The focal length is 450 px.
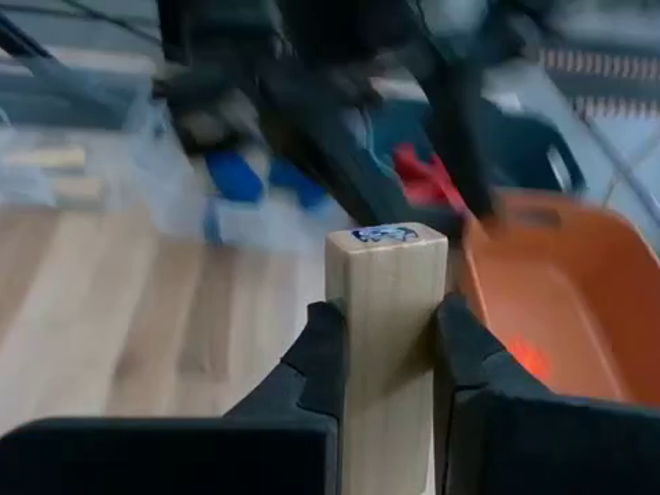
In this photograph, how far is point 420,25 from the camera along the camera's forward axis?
0.191 m

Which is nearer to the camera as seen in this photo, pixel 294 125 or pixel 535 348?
pixel 294 125

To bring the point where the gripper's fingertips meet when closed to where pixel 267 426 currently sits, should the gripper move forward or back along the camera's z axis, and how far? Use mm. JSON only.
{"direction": "back", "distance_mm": 73}

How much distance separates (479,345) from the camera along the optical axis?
0.080m

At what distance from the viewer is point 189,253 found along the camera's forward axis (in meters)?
0.405

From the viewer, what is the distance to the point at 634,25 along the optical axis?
3508 millimetres

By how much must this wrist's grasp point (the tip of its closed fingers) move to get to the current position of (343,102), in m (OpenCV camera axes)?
(-0.001, -0.078, 0.073)

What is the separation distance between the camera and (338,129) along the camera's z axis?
17.9 centimetres

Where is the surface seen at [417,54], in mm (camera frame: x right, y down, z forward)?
(39, -86, 199)

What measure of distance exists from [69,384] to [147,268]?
114 millimetres

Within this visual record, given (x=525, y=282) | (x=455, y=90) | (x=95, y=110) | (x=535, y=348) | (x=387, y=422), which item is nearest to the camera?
(x=387, y=422)

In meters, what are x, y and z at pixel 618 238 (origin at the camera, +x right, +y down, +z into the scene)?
(0.251, -0.008, 0.395)

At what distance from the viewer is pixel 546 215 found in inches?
16.03

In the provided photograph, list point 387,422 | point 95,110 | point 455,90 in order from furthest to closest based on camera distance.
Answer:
point 95,110 > point 455,90 > point 387,422

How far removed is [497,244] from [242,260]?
0.239m

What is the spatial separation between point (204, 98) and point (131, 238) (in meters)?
0.273

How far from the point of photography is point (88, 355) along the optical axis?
1.071ft

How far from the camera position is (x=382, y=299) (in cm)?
9.6

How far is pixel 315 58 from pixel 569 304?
13.90 inches

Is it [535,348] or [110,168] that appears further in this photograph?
[110,168]

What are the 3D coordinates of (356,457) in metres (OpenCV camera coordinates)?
(0.006, 0.048, 0.102)

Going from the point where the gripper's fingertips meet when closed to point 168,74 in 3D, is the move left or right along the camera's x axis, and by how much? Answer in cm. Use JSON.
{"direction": "left", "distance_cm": 6.7}

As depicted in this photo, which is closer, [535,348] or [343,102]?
[343,102]

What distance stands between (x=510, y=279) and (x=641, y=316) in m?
0.106

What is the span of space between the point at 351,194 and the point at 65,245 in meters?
0.325

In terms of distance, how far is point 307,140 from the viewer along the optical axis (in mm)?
187

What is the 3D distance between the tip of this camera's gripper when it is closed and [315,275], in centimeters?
29.9
